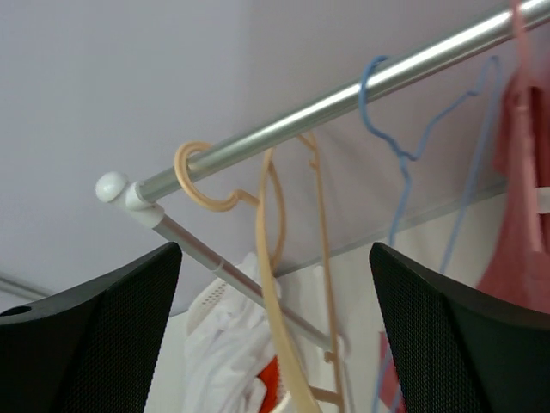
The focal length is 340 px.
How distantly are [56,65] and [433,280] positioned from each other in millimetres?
539

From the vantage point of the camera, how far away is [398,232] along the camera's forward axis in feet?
2.364

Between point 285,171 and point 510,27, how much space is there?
1.477ft

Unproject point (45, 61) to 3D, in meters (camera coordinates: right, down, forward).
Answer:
(-0.313, -0.198, 0.447)

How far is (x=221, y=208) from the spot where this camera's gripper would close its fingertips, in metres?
0.136

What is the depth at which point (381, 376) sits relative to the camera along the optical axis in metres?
0.557

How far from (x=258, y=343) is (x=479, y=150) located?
545mm

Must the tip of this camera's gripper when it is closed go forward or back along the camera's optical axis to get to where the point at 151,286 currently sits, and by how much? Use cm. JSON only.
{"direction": "back", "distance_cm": 3.2}

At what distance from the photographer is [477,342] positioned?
7.1 cm

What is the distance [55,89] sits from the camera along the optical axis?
47.5cm

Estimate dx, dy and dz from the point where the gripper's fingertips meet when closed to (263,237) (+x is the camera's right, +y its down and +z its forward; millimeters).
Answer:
(-12, 8, 144)

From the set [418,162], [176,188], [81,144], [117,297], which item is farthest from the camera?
[418,162]

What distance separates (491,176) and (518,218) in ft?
0.655

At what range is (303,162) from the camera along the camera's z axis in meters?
0.592

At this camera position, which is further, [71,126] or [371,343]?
[371,343]

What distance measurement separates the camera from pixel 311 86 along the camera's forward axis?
1.605ft

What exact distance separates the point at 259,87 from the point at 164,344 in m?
0.801

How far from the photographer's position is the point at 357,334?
0.650m

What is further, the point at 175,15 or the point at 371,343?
the point at 371,343

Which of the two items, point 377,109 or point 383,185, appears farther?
point 383,185

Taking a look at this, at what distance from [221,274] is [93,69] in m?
0.332

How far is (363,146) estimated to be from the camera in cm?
57.5

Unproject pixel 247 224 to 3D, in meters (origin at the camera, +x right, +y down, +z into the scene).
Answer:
(-0.065, 0.032, 0.711)

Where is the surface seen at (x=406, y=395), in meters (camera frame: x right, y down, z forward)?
(0.043, 0.062, 0.111)

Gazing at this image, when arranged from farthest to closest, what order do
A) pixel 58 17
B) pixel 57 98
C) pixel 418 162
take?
pixel 418 162 > pixel 57 98 > pixel 58 17

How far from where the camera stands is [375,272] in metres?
0.148

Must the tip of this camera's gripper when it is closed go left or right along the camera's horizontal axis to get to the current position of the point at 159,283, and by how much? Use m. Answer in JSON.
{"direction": "left", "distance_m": 0.043}
